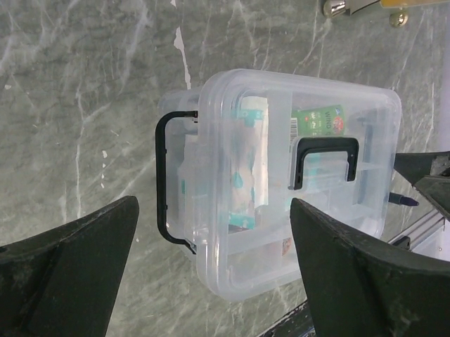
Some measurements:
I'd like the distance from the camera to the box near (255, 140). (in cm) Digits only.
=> 19.2
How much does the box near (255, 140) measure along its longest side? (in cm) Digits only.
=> 24.8
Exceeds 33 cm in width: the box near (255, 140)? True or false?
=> False
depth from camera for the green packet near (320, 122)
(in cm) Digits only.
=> 22.2
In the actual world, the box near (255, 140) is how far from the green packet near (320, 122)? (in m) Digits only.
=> 0.066
